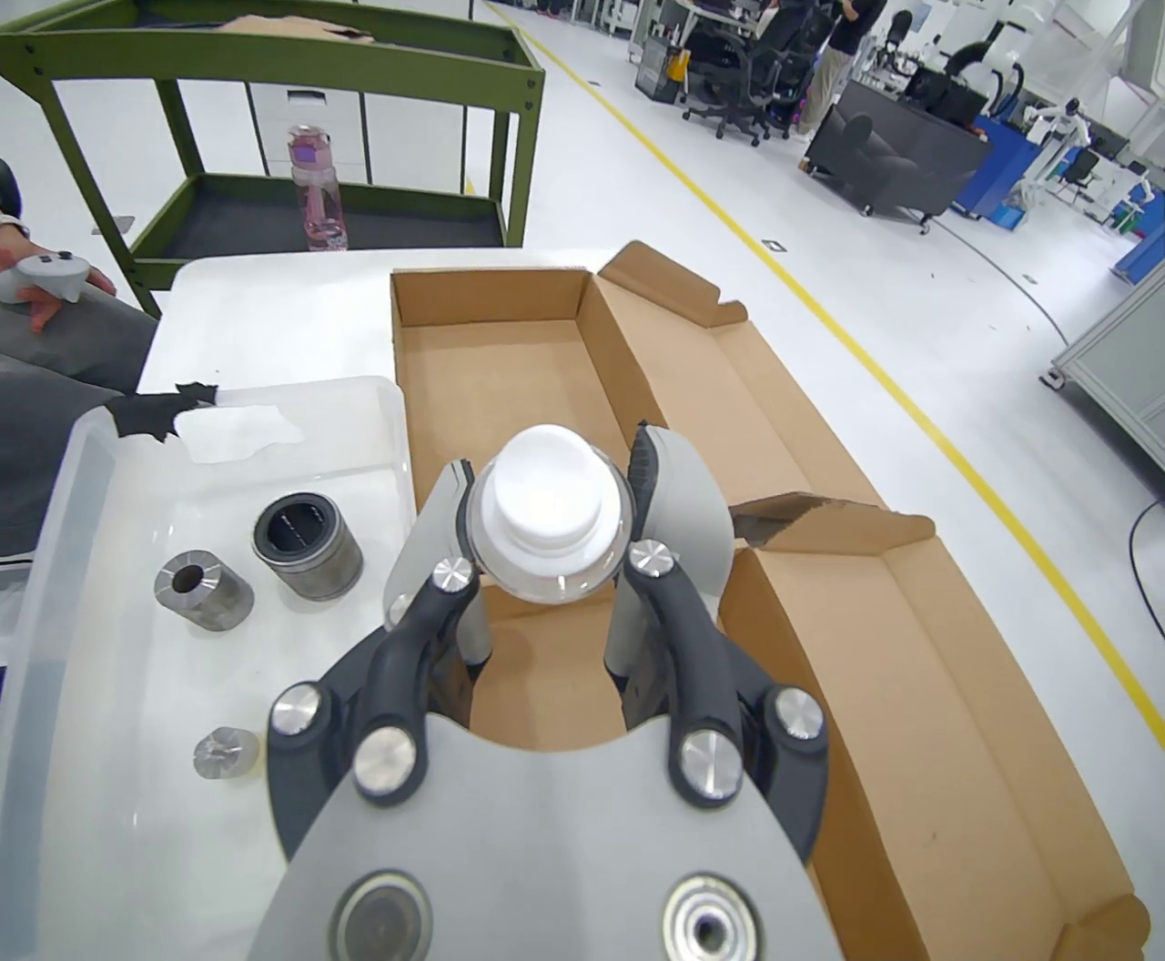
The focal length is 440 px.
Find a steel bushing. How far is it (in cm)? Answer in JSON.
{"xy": [202, 592], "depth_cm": 25.4}
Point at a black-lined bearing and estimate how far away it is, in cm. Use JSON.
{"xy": [307, 552], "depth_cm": 25.9}
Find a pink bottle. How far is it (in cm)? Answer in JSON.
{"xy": [315, 190], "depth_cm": 74.6}
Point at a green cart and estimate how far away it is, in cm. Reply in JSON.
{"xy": [275, 54], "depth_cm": 49.6}
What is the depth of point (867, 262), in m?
2.343
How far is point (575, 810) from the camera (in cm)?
5.3
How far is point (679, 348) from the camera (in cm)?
48.3
